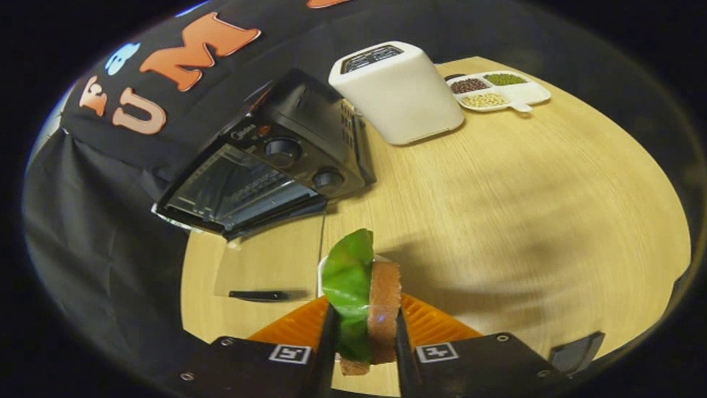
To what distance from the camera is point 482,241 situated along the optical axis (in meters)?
0.210

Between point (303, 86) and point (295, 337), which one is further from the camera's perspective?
point (303, 86)

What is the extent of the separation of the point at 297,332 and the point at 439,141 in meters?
0.304

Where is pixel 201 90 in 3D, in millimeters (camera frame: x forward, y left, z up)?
(575, 501, 420)

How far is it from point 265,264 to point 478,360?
0.391 metres

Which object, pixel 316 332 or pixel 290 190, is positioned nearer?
pixel 316 332

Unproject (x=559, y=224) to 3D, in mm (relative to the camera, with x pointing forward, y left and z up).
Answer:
(166, -204, -24)

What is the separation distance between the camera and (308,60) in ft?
1.764

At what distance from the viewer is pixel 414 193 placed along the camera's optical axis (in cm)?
28.6

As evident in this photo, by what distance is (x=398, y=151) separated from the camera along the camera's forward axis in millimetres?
337

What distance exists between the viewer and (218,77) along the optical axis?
1.791 feet

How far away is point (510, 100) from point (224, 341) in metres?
0.412

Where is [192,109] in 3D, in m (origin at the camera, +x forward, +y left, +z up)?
(0.642, 0.580, 0.379)

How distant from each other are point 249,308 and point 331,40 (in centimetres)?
72.8

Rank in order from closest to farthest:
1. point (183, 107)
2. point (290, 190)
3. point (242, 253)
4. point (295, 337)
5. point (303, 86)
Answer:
point (295, 337)
point (303, 86)
point (290, 190)
point (242, 253)
point (183, 107)

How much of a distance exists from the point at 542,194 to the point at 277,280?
0.395m

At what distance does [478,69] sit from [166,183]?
4.203ft

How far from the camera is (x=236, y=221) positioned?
1.422 ft

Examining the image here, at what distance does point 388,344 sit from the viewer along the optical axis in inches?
3.96

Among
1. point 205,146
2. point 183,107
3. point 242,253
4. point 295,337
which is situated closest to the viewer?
point 295,337

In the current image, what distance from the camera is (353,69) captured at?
0.865 ft

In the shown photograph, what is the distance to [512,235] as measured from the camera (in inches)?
7.63

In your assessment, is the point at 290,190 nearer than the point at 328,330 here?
No
